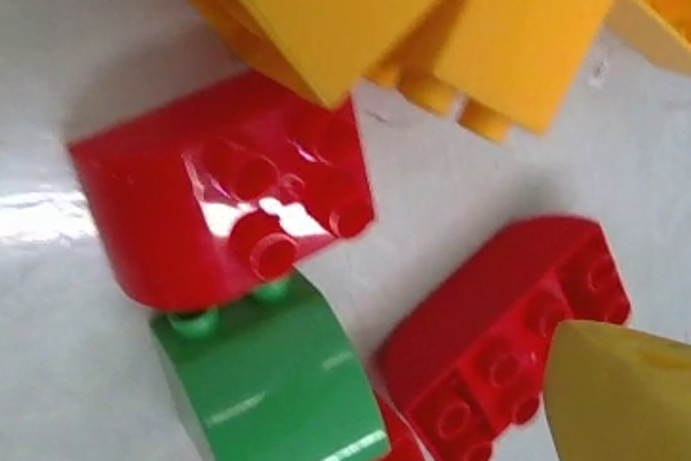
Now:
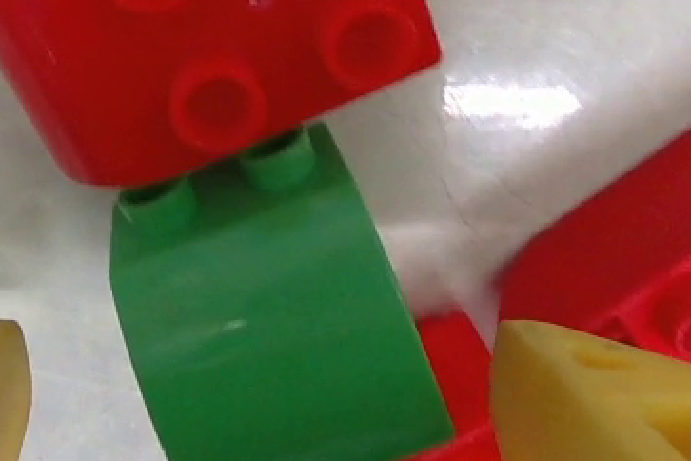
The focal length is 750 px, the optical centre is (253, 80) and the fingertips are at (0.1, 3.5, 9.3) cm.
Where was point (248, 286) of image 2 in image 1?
[265, 370]
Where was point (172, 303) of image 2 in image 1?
[219, 385]
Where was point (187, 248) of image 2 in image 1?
[223, 348]
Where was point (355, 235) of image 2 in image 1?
[327, 330]
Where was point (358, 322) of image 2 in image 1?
[332, 386]
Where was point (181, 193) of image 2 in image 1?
[212, 311]
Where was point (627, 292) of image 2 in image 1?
[460, 351]
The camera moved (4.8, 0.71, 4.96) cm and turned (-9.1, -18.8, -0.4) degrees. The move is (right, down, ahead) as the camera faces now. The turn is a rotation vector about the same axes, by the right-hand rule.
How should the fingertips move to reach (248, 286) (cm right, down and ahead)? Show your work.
Same point in image 1: (265, 370)
Lens distortion: small
With the camera's turn undone = (265, 370) rotated by (9.1, 18.8, 0.4) degrees = (514, 253)
Parallax in x = 514 - 248 = 266 px
Pixels from centre = 514 - 253 = 261 px
Depth = (focal length × move right - pixels from centre × move ahead) / parallax = (750 × 4.8 - 261 × 4.96) / 266 = (3600 - 1294.56) / 266 = 2305.44 / 266 = 8.7 cm
Right of the camera = (x - centre x) × depth / focal length = (248 - 253) × 8.7 / 750 = -0.1 cm
Down from the camera = (y - centre y) × depth / focal length = (286 - 80) × 8.7 / 750 = 2.4 cm
Offset = (right, down, depth) - fingertips = (-0.1, 2.4, 8.7) - (0.1, 3.5, 9.3) = (-0.2, -1.1, -0.6) cm
Is that point where the fingertips would close? maybe
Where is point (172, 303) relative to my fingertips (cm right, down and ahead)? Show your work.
Same point in image 1: (219, 385)
Lens distortion: small
With the camera's turn undone = (219, 385) rotated by (9.1, 18.8, 0.4) degrees = (465, 262)
Parallax in x = 465 - 172 = 293 px
Pixels from centre = 465 - 253 = 212 px
Depth = (focal length × move right - pixels from centre × move ahead) / parallax = (750 × 4.8 - 212 × 4.96) / 293 = (3600 - 1051.52) / 293 = 2548.48 / 293 = 8.7 cm
Right of the camera = (x - centre x) × depth / focal length = (172 - 253) × 8.7 / 750 = -0.9 cm
Down from the camera = (y - centre y) × depth / focal length = (303 - 80) × 8.7 / 750 = 2.6 cm
Offset = (right, down, depth) - fingertips = (-0.9, 2.6, 8.7) - (0.1, 3.5, 9.3) = (-1.0, -0.9, -0.6) cm
Is that point where the fingertips would close? maybe
